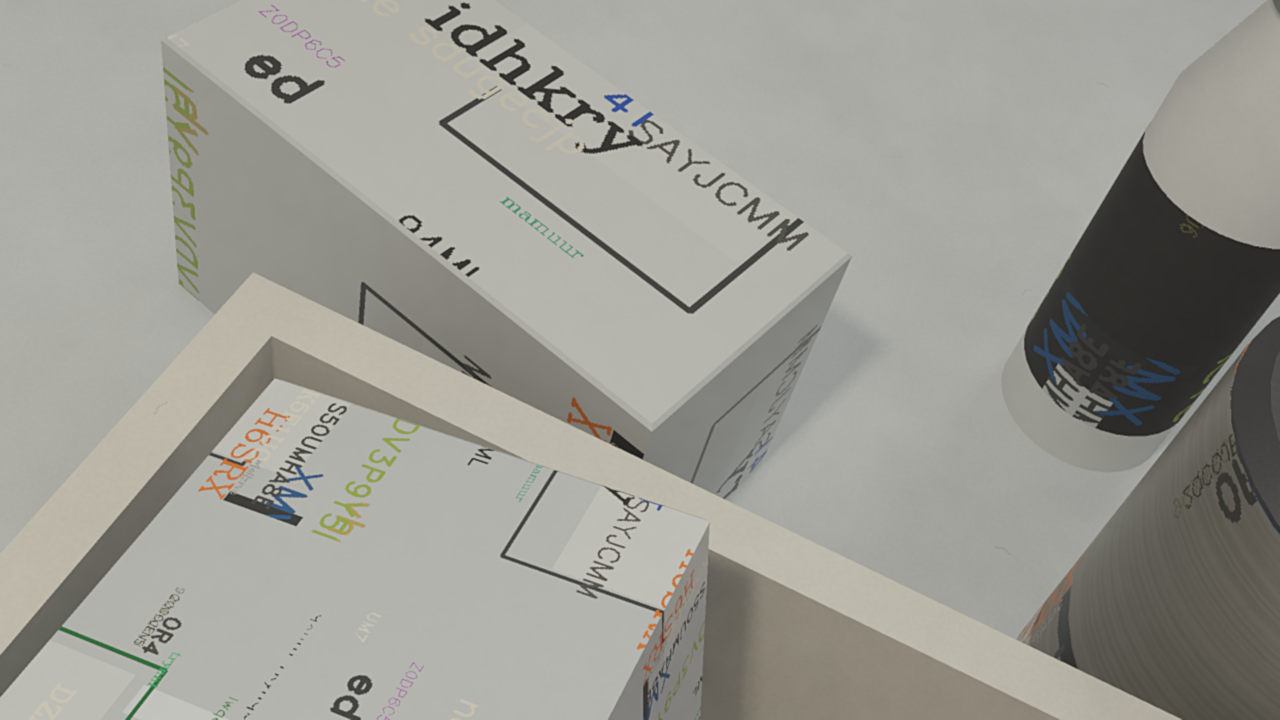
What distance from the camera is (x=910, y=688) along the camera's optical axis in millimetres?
244

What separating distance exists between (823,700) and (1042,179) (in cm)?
22.0

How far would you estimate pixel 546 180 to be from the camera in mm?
287

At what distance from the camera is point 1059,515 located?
35.4cm

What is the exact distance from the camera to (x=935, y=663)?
0.24 meters

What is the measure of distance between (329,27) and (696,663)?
0.16 m

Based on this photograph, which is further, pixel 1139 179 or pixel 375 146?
pixel 1139 179

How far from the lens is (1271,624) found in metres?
0.23

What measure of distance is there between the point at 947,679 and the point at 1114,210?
132 millimetres

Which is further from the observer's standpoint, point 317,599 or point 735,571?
point 735,571

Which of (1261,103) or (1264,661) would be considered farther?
(1261,103)

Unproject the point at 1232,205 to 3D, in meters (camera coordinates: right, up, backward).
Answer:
(0.117, 0.030, -0.298)

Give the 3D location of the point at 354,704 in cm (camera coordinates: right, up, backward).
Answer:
(-3.4, -4.1, -17.9)

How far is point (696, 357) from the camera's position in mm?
267

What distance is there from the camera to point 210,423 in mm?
242

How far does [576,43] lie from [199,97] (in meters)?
0.15

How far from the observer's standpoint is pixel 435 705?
0.18m

